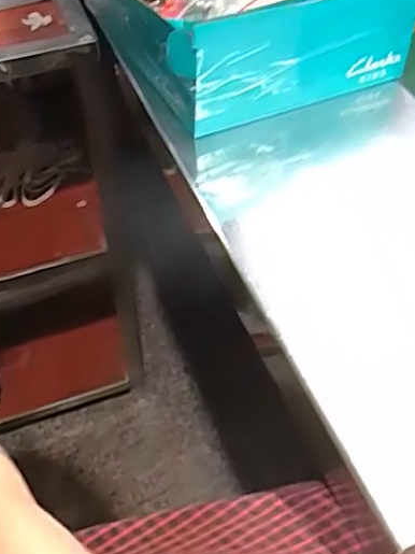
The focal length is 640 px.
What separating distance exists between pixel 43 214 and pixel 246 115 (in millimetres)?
483

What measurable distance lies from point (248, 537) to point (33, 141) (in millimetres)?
760

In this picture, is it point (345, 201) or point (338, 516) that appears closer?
point (338, 516)

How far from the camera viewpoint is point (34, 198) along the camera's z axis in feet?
3.161

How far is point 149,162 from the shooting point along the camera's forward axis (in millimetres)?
1009

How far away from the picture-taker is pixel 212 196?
0.607 metres

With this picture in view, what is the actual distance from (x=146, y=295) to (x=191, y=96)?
2.813 ft

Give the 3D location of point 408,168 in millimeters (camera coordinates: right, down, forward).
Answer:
(179, -98, 575)

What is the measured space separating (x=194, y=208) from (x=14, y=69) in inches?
18.43

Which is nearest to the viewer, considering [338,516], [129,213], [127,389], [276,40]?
[338,516]

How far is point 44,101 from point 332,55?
52.3 cm

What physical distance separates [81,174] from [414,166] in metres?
0.566

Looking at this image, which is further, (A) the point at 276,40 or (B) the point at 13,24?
(B) the point at 13,24

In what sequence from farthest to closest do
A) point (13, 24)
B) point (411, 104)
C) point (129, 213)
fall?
point (129, 213) → point (13, 24) → point (411, 104)

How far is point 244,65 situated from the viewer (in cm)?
50.9

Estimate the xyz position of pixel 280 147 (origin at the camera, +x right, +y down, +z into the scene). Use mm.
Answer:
(69, -122, 600)

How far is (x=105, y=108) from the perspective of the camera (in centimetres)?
93.2

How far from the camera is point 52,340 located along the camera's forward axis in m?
1.238

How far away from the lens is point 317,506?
1.310 feet

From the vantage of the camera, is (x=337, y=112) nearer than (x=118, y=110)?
Yes

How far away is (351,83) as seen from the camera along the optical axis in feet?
1.909

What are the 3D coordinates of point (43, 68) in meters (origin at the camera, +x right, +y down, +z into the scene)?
(-0.175, -0.222, 0.655)

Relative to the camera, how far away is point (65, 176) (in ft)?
3.228
